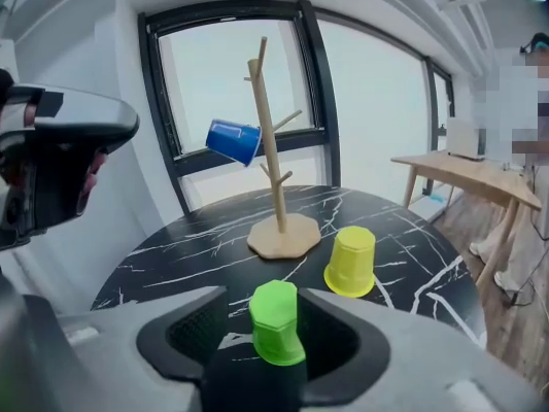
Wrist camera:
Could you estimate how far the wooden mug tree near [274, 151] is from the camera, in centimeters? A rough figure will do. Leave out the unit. 26
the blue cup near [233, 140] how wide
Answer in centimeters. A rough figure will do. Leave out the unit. 6
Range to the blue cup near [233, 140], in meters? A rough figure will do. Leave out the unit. 0.22
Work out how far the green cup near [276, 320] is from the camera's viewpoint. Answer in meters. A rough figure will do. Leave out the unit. 0.11
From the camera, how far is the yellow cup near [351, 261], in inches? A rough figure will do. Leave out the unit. 6
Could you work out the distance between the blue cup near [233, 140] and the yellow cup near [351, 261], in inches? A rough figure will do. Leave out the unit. 9
